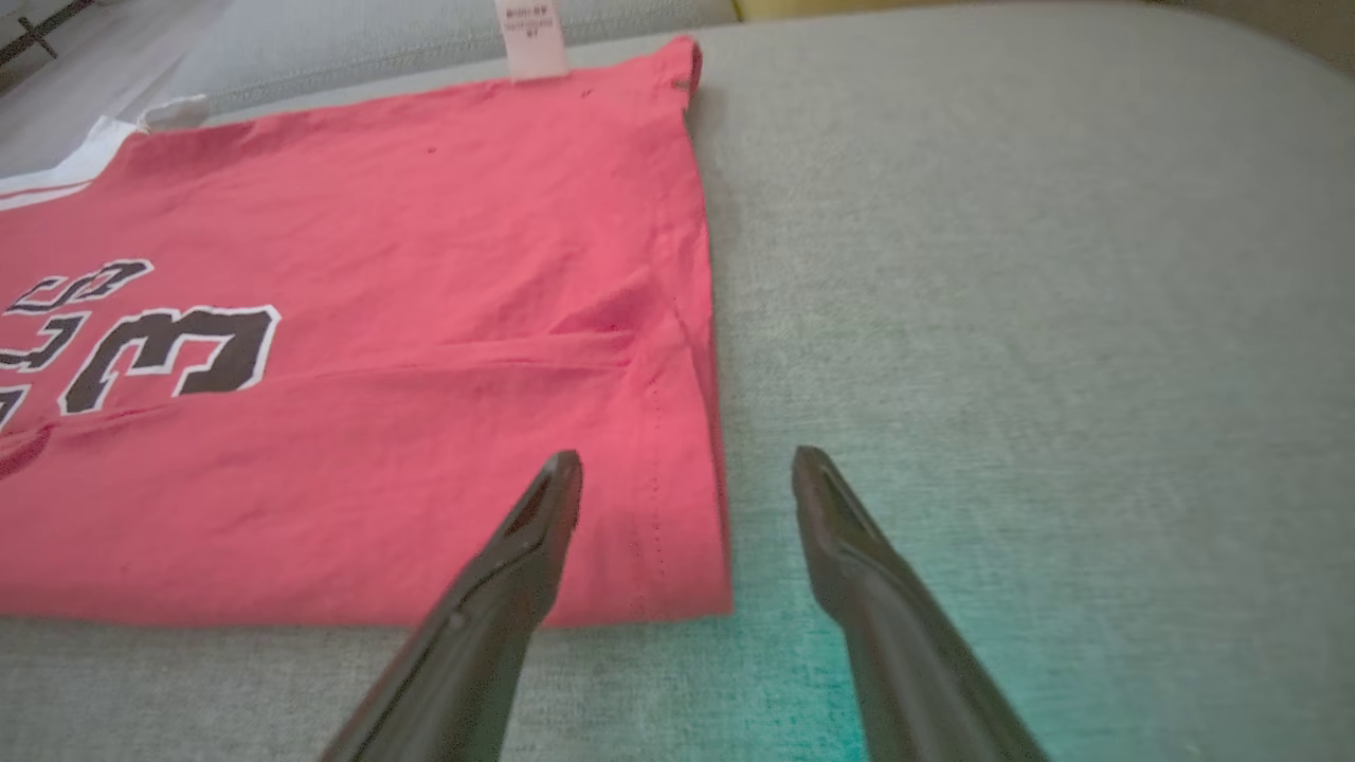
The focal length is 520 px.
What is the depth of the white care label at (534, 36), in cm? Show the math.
True size ≈ 2.5 cm
Edges: (505, 42), (561, 31)
Size in the image = sqrt((561 - 505)^2 + (42 - 31)^2) = 57 px
Depth = focal length * true size / size in the image = 520 * 2.5 / 57 = 22.8 cm
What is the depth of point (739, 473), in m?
0.13
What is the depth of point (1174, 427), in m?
0.13
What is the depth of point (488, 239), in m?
0.17
